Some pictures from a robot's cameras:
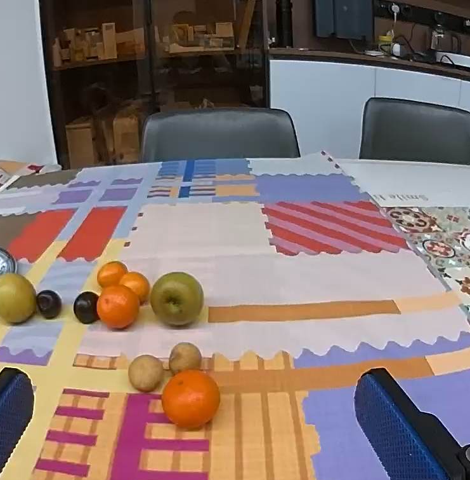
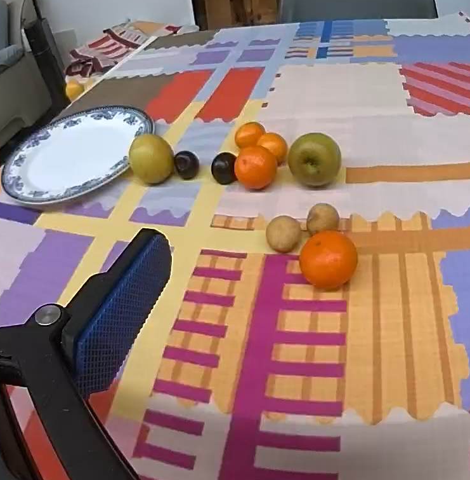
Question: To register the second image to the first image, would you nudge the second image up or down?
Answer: Down

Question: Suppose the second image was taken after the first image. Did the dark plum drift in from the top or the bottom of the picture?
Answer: The bottom

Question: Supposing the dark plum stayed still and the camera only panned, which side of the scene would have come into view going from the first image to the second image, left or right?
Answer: Left

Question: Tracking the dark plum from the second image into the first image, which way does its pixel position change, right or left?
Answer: Left

